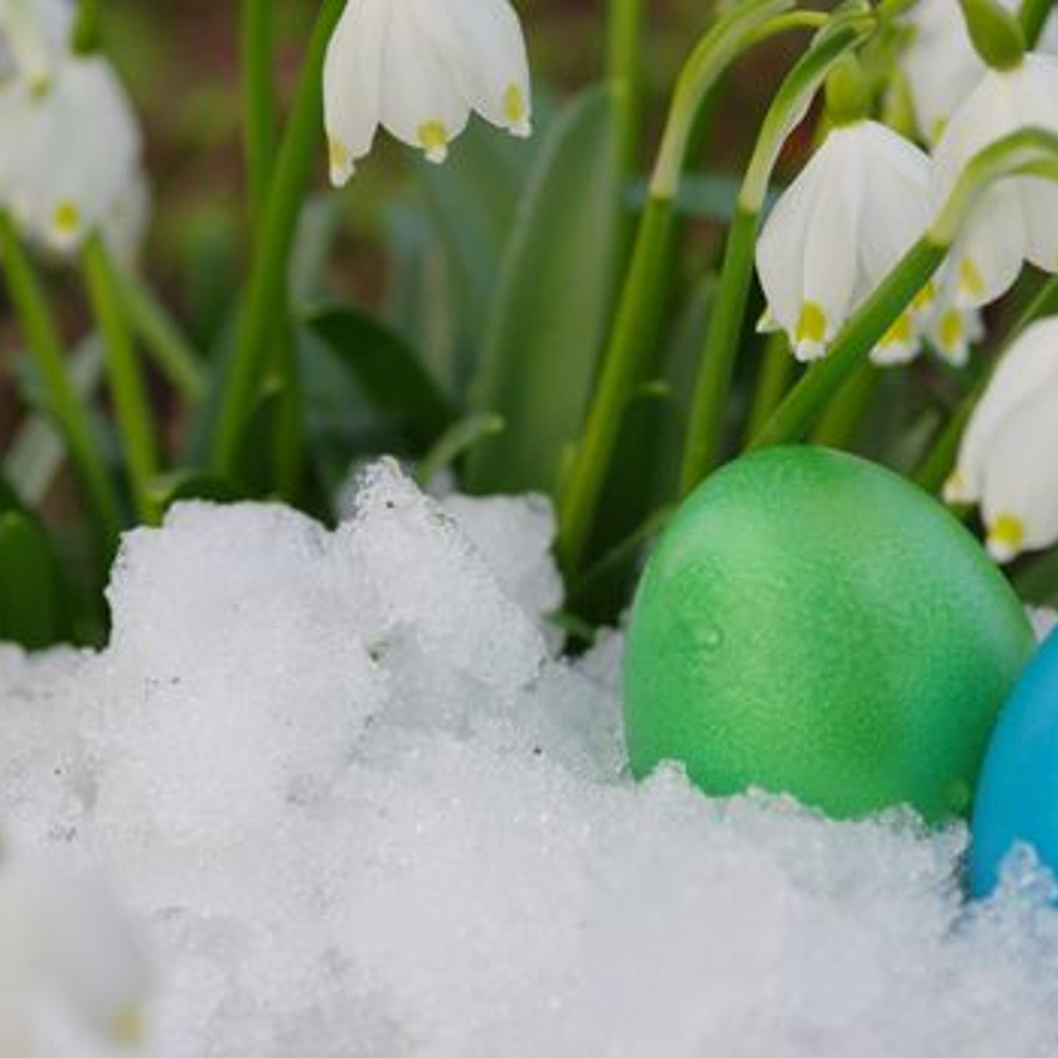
Guess how far the green leaf seen at x=551, y=303 is from the lens. Answer in centimetres. Format: JSON

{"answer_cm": 54.4}

Guess how far the green stem seen at x=618, y=376 is from the lens. Answer in centimetres. Format: JSON

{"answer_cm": 47.5}

Guess how far pixel x=155, y=872 is from the lens. Answer in centimetres. Format: JSON

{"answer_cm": 42.3}

Guess how far pixel x=799, y=672 is from the lens. Answer in centimetres. Format: JSON

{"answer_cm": 40.7}

